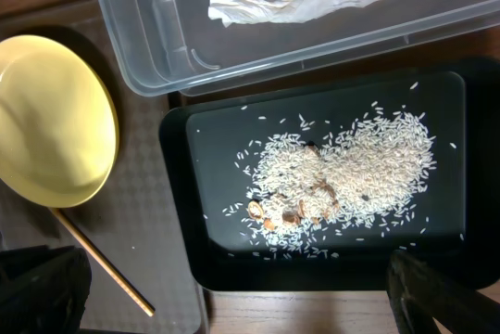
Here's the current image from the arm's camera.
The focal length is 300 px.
Of the chopstick and the black tray at pixel (462,96), the one closer to the gripper's fingertips is the black tray.
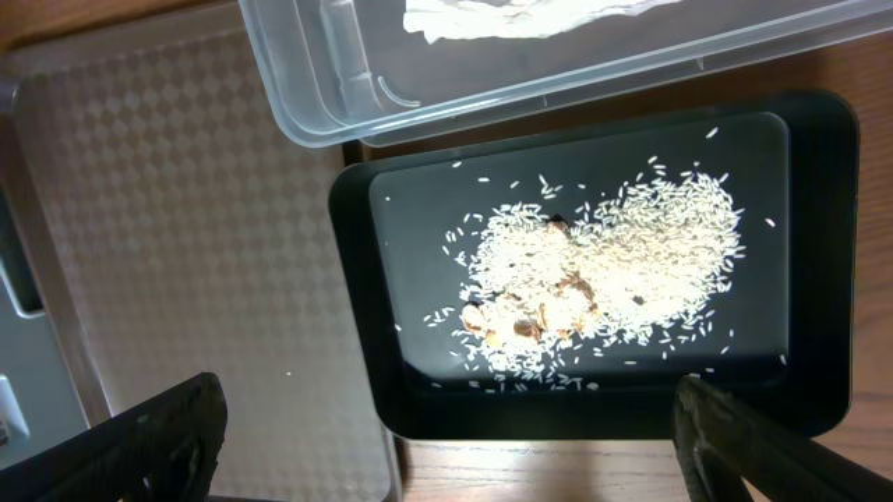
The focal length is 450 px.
Of the black tray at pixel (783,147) and the white napkin at pixel (451,23), the one closer to the gripper's fingertips is the white napkin.
